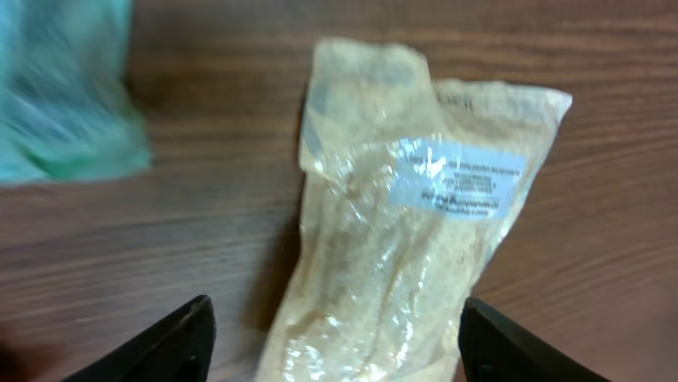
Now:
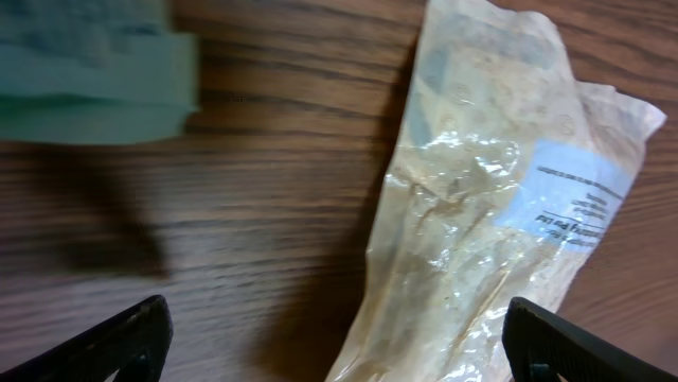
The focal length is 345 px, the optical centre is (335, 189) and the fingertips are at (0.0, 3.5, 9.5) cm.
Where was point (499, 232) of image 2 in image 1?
[398, 209]
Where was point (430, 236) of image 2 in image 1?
[349, 215]
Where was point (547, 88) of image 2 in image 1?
[408, 100]
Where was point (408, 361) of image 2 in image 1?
[346, 310]
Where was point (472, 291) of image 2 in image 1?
[391, 255]
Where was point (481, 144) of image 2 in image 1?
[359, 148]
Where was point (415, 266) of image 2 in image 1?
[341, 239]
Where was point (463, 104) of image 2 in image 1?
[341, 121]
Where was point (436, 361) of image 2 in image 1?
[373, 311]
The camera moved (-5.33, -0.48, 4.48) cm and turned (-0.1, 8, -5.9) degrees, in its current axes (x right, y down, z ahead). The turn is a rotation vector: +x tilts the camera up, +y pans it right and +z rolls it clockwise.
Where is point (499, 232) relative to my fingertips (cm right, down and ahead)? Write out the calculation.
Match in image 1: (398, 209)
Lens distortion: small
With the camera's turn undone = (398, 209) rotated by (0.1, -8, 5.9) degrees = (347, 212)
Parallax in x = 347 - 499 = -152 px
Pixels from centre = 347 - 335 = 12 px
Depth = (focal length * move right - pixels from centre * move ahead) / parallax = (345 * (-5.33) - 12 * 4.48) / (-152) = (-1838.85 - 53.76) / (-152) = -1892.61 / (-152) = 12.5 cm
Right of the camera = (x - centre x) * depth / focal length = (499 - 335) * 12.5 / 345 = 5.9 cm
Down from the camera = (y - centre y) * depth / focal length = (232 - 189) * 12.5 / 345 = 1.6 cm
From the fingertips = (right, down, depth) - fingertips = (5.9, 1.6, 12.5) - (0.0, 3.5, 9.5) = (5.9, -1.9, 3.0) cm
Between the fingers? no
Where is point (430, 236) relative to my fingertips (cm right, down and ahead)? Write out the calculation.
Match in image 1: (349, 215)
Lens distortion: small
With the camera's turn undone = (349, 215) rotated by (0.1, -8, 5.9) degrees = (298, 213)
Parallax in x = 298 - 430 = -132 px
Pixels from centre = 298 - 335 = -37 px
Depth = (focal length * move right - pixels from centre * move ahead) / parallax = (345 * (-5.33) - (-37) * 4.48) / (-132) = (-1838.85 - (-165.76)) / (-132) = -1673.09 / (-132) = 12.7 cm
Right of the camera = (x - centre x) * depth / focal length = (430 - 335) * 12.7 / 345 = 3.5 cm
Down from the camera = (y - centre y) * depth / focal length = (236 - 189) * 12.7 / 345 = 1.7 cm
From the fingertips = (right, down, depth) - fingertips = (3.5, 1.7, 12.7) - (0.0, 3.5, 9.5) = (3.5, -1.8, 3.2) cm
Between the fingers? no
